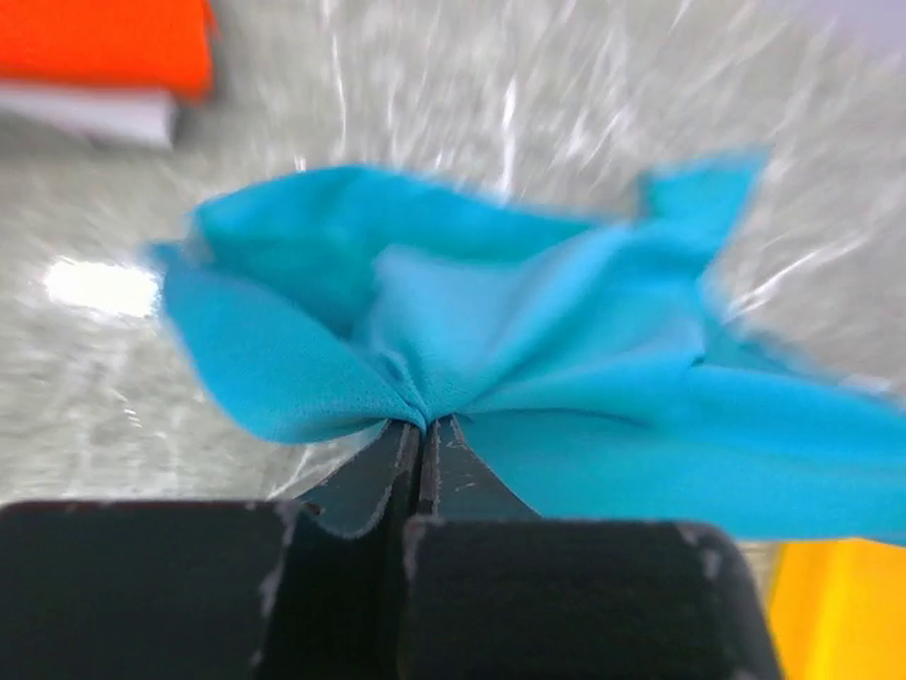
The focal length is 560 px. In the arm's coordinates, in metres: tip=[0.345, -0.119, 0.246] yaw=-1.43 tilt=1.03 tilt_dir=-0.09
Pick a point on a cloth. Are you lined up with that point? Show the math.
Cloth: at (77, 43)
Where the gripper would land, going straight down: (316, 402)
Error right in the image ≈ -0.124 m
Error up in the image ≈ 0.158 m
Image right, in the arm's axes = (cos(yaw), sin(yaw)) = (cos(-1.43), sin(-1.43)) = (0.140, -0.990)
Image up, in the arm's axes = (-sin(yaw), cos(yaw)) = (0.990, 0.140)
Move = error right × image right + error up × image up = -0.124 × (0.140, -0.990) + 0.158 × (0.990, 0.140) = (0.139, 0.145) m
New position = tip + move = (0.345, -0.119) + (0.139, 0.145) = (0.484, 0.026) m
Length of the move = √(0.139² + 0.145²) = 0.201 m
Lined up (within 0.02 m)? 0.201 ≥ 0.02, so no
